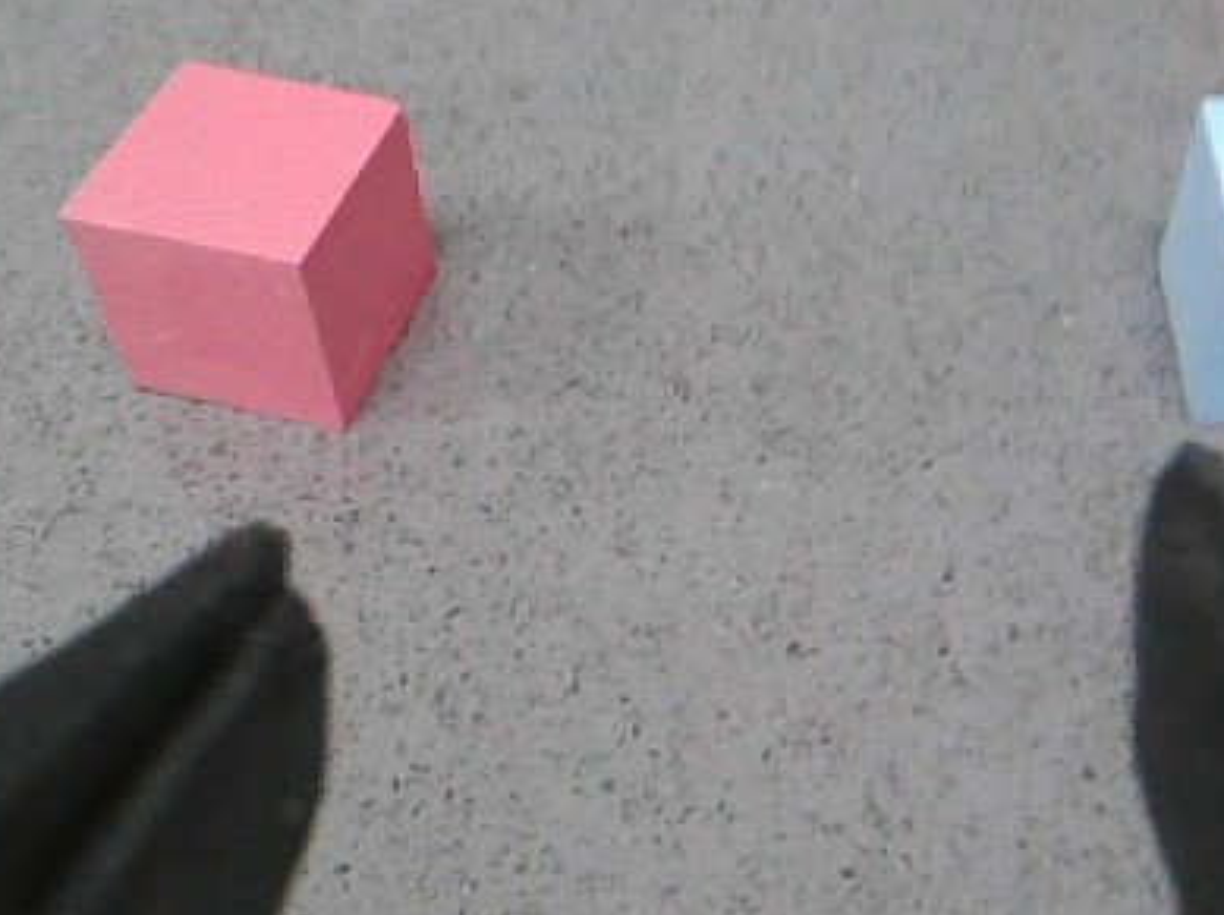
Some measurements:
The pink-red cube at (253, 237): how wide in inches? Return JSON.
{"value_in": 3.7}
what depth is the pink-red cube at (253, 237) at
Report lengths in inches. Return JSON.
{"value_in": 13.8}
